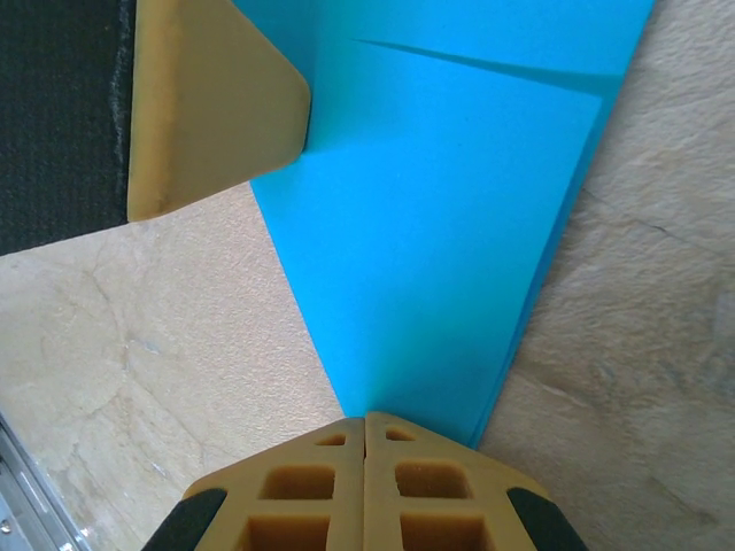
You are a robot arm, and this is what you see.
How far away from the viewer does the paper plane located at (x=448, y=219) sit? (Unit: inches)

roughly 2.9 inches

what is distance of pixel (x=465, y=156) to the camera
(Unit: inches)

roughly 2.8 inches

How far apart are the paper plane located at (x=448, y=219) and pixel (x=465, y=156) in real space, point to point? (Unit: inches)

roughly 0.4 inches

